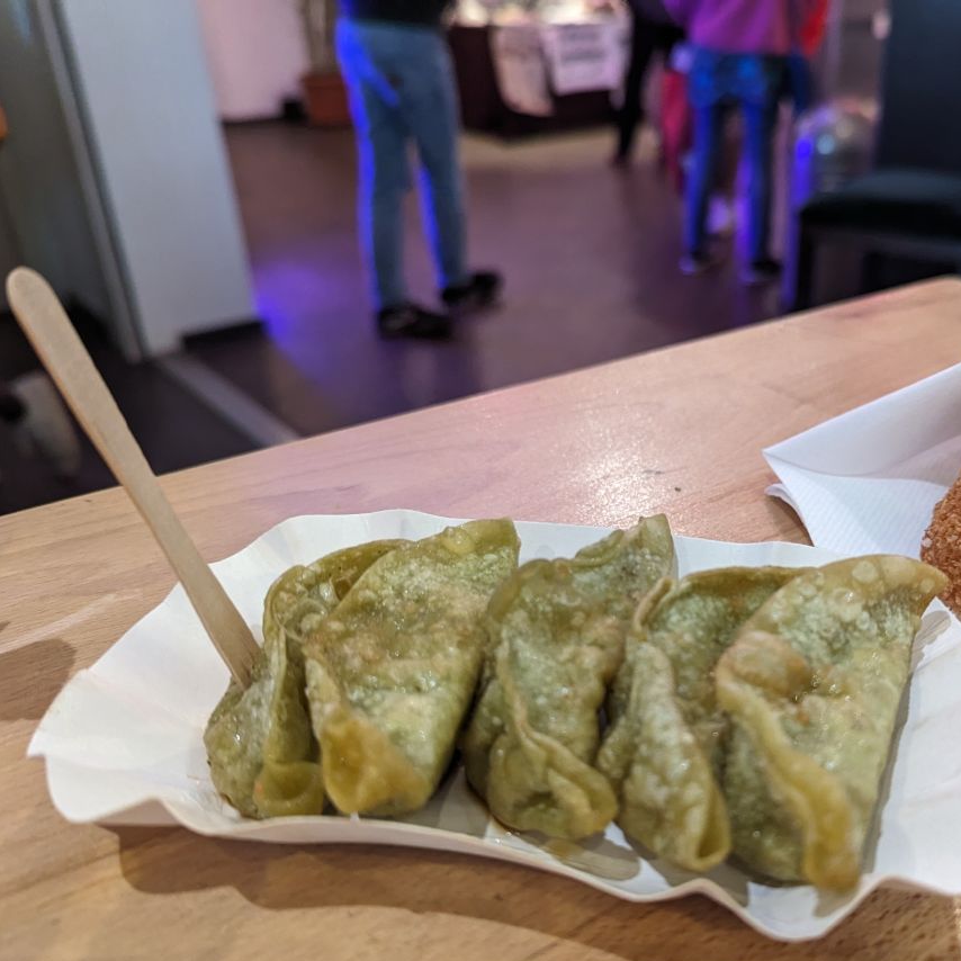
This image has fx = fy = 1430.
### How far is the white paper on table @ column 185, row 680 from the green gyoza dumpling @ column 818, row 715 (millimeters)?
130 mm

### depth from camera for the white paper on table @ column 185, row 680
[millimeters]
295 mm

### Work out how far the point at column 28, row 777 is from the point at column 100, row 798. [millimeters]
27 mm

